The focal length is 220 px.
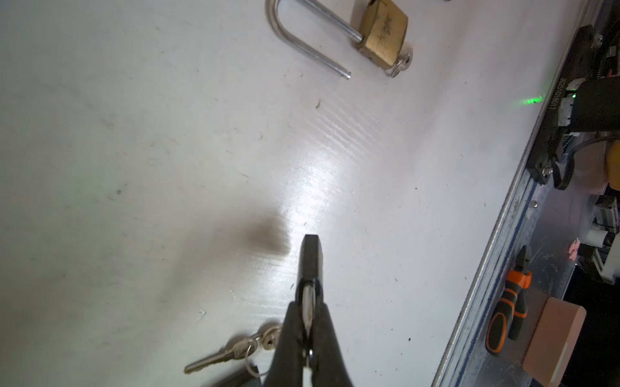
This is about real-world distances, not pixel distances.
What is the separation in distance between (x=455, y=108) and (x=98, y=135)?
0.246 metres

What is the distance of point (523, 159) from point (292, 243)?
34.2 centimetres

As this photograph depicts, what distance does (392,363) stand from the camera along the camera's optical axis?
22.7 cm

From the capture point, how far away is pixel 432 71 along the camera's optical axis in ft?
0.558

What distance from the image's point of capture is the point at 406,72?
158 millimetres

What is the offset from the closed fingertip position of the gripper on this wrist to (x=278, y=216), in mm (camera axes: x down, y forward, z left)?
(-38, 35, 18)

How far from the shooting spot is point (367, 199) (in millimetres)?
162

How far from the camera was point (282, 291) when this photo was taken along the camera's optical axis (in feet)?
0.464

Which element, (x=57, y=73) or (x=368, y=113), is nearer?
(x=57, y=73)

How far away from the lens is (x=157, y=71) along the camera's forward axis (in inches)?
3.54

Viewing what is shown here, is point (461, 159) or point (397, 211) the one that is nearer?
point (397, 211)

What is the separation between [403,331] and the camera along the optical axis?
0.225 m

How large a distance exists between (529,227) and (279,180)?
421mm

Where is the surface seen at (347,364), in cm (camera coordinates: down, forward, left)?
(14.1, 19.0, -3.3)

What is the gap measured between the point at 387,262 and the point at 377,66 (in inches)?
5.75

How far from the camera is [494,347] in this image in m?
0.311

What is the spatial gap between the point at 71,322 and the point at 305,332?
0.335ft

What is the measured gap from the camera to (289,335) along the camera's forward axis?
7.3 cm

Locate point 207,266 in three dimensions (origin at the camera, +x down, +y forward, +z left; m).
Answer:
(0.036, 0.115, 0.054)

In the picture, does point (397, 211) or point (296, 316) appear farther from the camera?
point (397, 211)

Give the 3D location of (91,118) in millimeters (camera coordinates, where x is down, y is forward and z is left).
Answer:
(-27, 83, 85)

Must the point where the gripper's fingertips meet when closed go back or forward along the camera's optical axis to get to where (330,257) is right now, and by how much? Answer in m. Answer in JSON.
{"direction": "forward", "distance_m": 0.062}

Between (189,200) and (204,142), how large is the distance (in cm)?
2.7

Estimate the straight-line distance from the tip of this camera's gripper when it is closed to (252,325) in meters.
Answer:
0.061

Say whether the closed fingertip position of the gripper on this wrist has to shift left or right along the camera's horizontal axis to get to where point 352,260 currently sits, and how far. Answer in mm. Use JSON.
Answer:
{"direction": "right", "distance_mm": 34}

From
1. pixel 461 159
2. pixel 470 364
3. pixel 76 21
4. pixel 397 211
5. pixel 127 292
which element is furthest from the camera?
pixel 470 364

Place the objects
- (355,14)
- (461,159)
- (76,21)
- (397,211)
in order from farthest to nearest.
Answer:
(461,159), (397,211), (355,14), (76,21)
